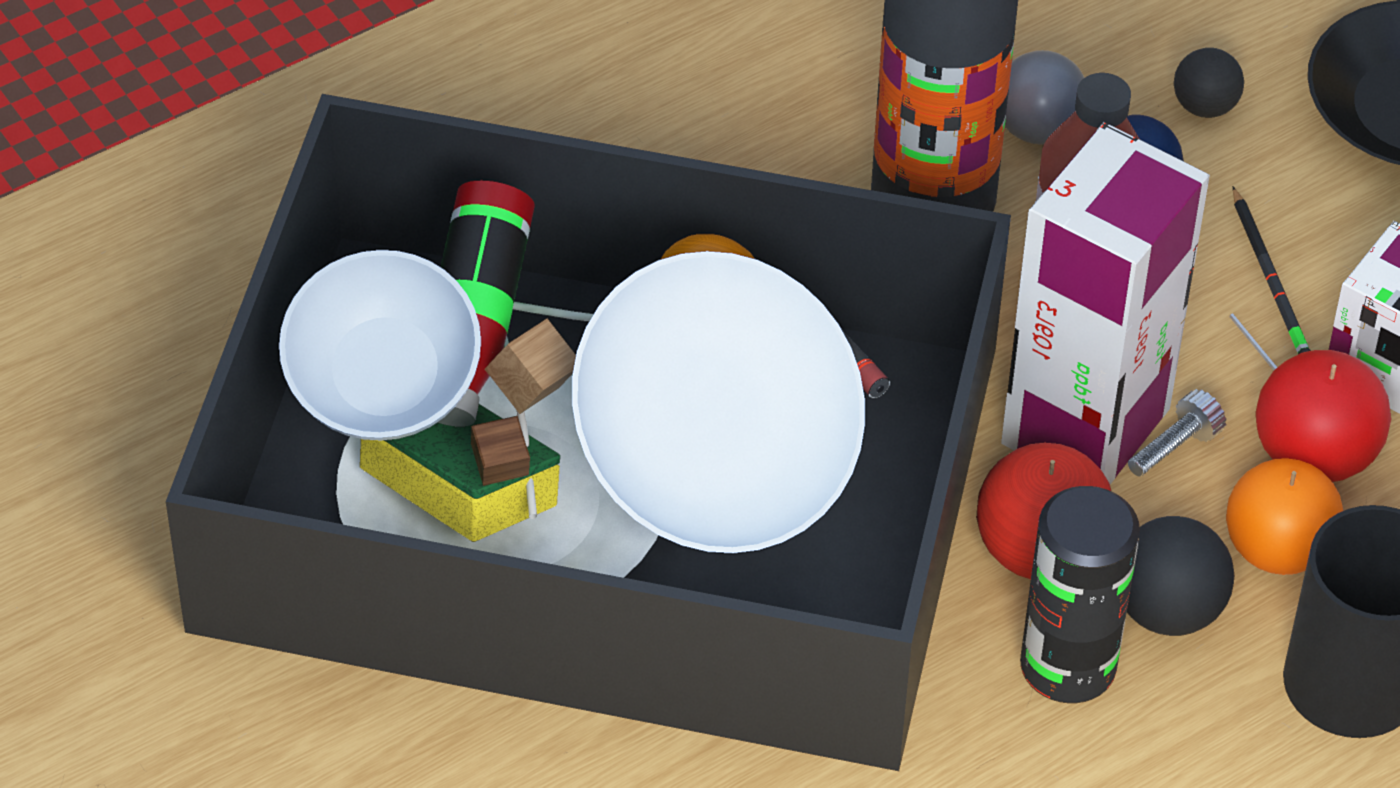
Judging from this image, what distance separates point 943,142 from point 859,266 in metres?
0.091

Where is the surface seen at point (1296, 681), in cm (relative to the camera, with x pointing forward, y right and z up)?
(219.0, 32.3, -15.6)

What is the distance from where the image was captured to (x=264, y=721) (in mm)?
2189

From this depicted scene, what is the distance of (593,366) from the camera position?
7.206ft

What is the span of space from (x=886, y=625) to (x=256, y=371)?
0.377m

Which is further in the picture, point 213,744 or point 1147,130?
point 1147,130

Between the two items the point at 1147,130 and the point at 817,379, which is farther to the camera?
the point at 1147,130

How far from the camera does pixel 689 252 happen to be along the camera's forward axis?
7.357 ft

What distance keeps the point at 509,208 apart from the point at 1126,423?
0.366m

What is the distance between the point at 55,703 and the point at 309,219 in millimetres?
318

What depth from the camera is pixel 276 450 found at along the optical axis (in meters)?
2.300

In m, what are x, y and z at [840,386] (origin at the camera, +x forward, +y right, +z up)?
(2.230, 0.077, 0.004)

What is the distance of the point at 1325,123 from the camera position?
2.473m

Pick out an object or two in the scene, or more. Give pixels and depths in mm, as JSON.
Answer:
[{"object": "ball", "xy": [1208, 82], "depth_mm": 2442}, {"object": "can", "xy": [1079, 593], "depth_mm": 2120}]

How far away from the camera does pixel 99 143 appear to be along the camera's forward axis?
3.346m

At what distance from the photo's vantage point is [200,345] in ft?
7.715

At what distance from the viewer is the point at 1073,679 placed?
218.1 cm
